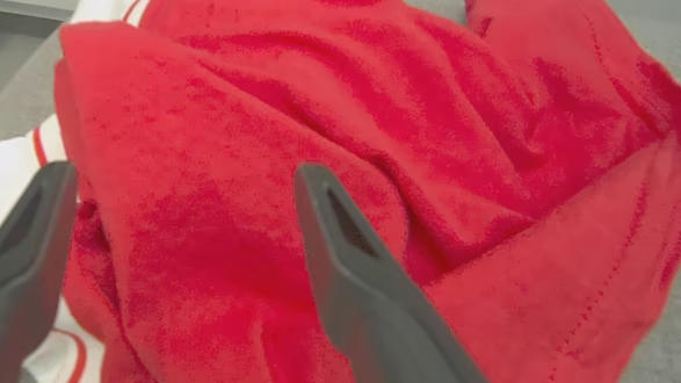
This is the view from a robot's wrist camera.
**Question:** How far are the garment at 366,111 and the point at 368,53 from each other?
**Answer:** 2.2 cm

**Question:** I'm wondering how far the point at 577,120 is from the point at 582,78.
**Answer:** 1.7 cm

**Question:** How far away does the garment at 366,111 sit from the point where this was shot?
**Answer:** 17.7 cm

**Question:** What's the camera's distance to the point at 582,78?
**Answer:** 20.3 cm

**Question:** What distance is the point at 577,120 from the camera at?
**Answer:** 19.6 cm

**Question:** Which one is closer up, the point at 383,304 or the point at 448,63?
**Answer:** The point at 383,304

